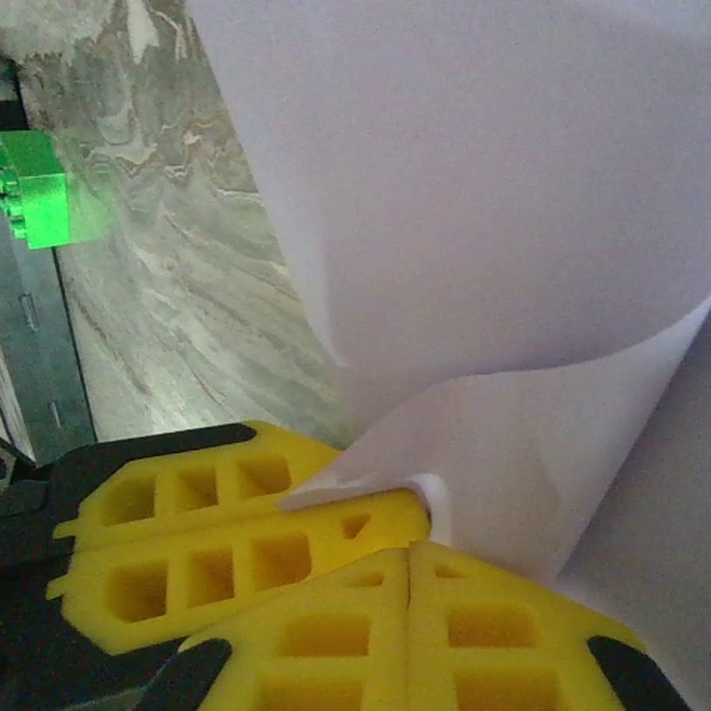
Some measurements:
Operator: Give me a length estimate for the green block.
[A] 4 centimetres
[B] 11 centimetres
[C] 6 centimetres
[D] 8 centimetres
Robot: [C]
Operator: Let me know the depth of the green block.
[A] 16 centimetres
[B] 27 centimetres
Robot: [B]
